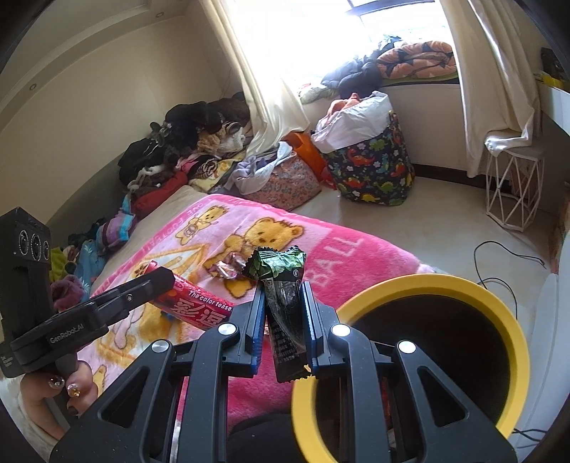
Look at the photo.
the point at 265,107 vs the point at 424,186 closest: The point at 424,186.
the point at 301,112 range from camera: 1.54 m.
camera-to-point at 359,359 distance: 0.06 m.
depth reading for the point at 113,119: 1.60 m.
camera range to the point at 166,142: 1.55 m.
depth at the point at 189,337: 0.33 m.
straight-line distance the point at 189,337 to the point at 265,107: 1.71 m.
